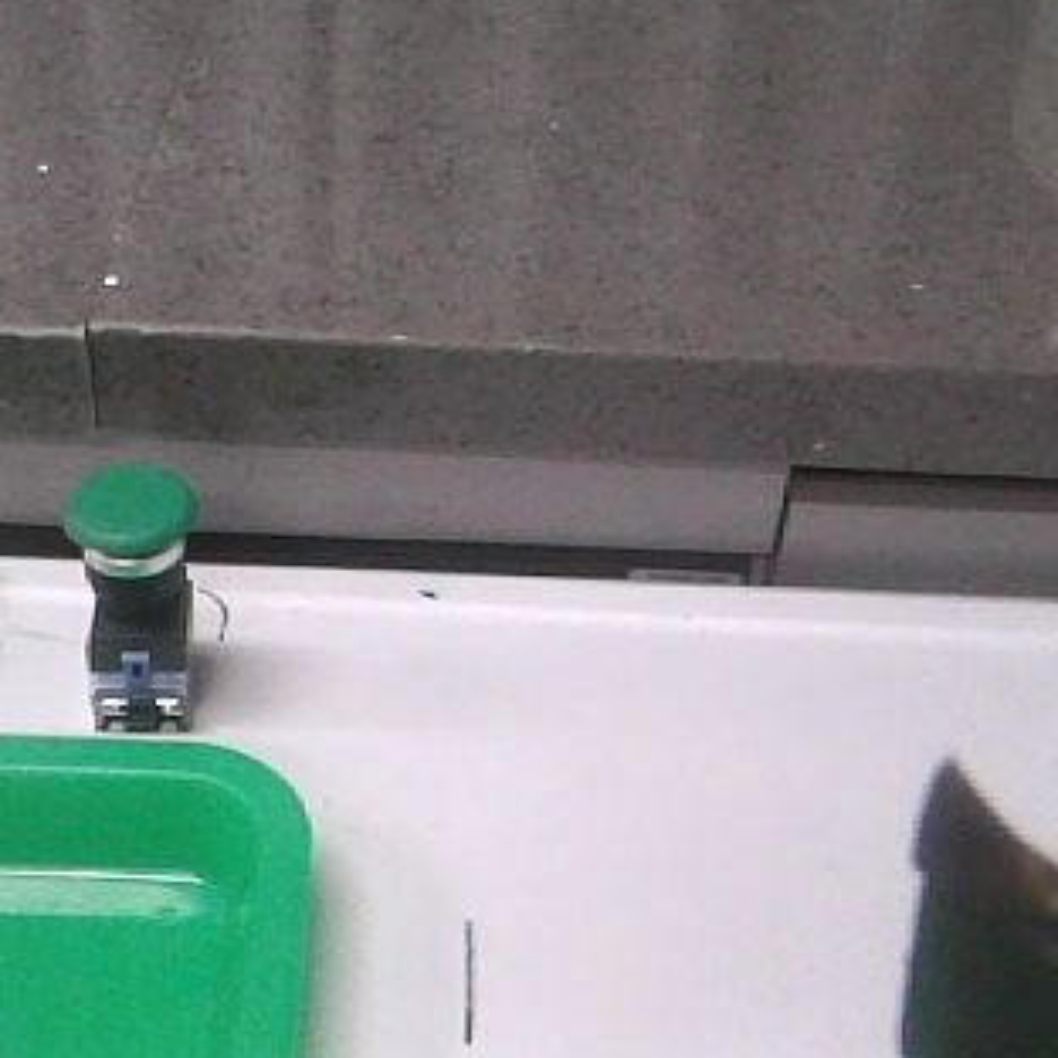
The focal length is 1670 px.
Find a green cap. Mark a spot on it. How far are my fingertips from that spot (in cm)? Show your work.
Where the fingertips would meet: at (412, 964), depth: about 11.7 cm
Green cap: at (133, 510), depth: about 47.8 cm
Ahead = object depth - fingertip depth = 47.8 - 11.7 = 36.1 cm
Right of the fingertips: about -7.1 cm
Down from the fingertips: about -3.1 cm
Straight-line distance = sqrt(ahead^2 + right^2 + down^2) = sqrt(36.1^2 + (-7.1)^2 + (-3.1)^2) = 36.9 cm
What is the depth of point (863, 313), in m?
0.53
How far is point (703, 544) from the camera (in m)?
0.57
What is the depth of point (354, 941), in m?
0.45
